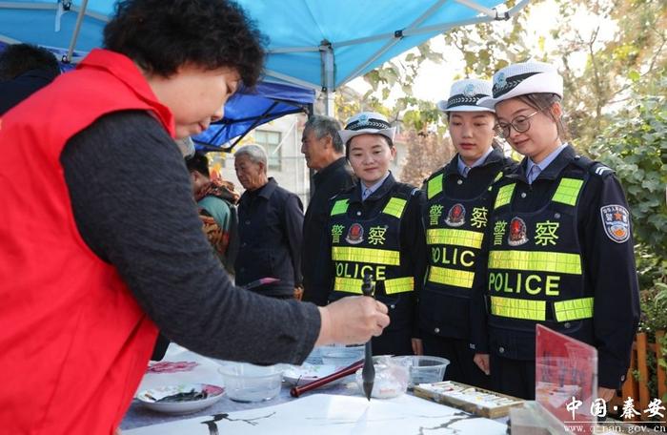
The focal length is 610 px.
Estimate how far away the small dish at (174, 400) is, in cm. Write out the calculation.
Edges: (135, 400), (224, 394)
Physical span across the view ≈ 23.6 cm
Apparent span = √((224 - 135)² + (400 - 394)²) = 89 px
Distance = focal length × physical span / apparent span = 610 × 23.6 / 89 = 161.8 cm
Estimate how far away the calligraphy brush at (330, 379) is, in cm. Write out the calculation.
Edges: (290, 394), (363, 363)
Physical span across the view ≈ 22.6 cm
Apparent span = √((363 - 290)² + (394 - 363)²) = 79 px
Distance = focal length × physical span / apparent span = 610 × 22.6 / 79 = 174.5 cm
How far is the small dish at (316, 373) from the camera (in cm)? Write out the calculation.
Edges: (284, 381), (343, 367)
Physical span across the view ≈ 18.3 cm
Apparent span = √((343 - 284)² + (381 - 367)²) = 61 px
Distance = focal length × physical span / apparent span = 610 × 18.3 / 61 = 183.0 cm
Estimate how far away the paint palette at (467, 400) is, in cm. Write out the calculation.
Edges: (414, 386), (509, 411)
Physical span across the view ≈ 25.2 cm
Apparent span = √((509 - 414)² + (411 - 386)²) = 98 px
Distance = focal length × physical span / apparent span = 610 × 25.2 / 98 = 156.9 cm
